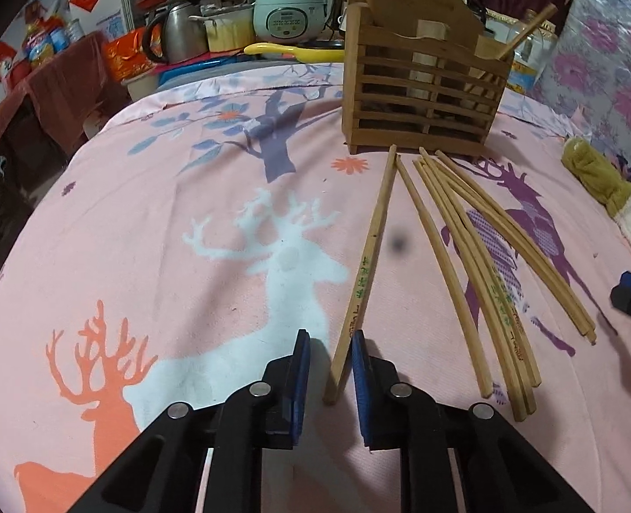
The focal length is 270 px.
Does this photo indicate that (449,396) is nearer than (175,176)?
Yes

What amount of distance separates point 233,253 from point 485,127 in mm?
255

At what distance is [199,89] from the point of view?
354 millimetres

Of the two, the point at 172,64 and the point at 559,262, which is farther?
the point at 172,64

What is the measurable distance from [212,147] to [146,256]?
127mm

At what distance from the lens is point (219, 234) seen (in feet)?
0.544

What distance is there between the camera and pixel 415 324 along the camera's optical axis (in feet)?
0.433

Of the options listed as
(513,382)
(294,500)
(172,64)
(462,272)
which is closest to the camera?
(294,500)

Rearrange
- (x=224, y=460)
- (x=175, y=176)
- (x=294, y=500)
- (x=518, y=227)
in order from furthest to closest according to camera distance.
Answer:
(x=175, y=176) → (x=518, y=227) → (x=294, y=500) → (x=224, y=460)

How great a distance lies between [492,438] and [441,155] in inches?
9.57

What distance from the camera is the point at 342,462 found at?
9.1 cm

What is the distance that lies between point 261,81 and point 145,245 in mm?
324

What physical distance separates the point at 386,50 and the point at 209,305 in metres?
0.217

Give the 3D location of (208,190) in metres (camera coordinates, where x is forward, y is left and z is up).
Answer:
(0.193, 0.082, 0.051)

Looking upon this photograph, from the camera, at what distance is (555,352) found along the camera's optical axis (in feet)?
0.377

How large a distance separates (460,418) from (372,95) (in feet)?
0.728

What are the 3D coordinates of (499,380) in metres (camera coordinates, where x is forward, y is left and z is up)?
(0.110, -0.099, -0.066)

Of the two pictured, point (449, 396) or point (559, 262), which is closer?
point (449, 396)

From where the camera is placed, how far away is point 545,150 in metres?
0.286

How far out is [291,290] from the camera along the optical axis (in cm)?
14.3

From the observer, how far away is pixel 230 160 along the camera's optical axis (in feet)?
0.706

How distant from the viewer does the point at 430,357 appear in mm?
120

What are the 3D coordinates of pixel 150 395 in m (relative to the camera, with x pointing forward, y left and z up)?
(0.103, 0.084, -0.067)
